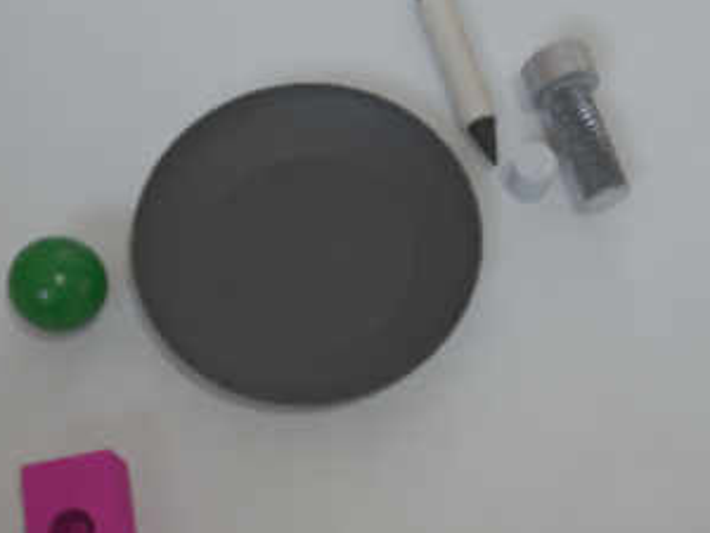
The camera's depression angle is 68°.
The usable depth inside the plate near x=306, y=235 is 1.7 cm.
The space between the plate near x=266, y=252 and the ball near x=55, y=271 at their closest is 1.0 cm.
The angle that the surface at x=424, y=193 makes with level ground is 27°.
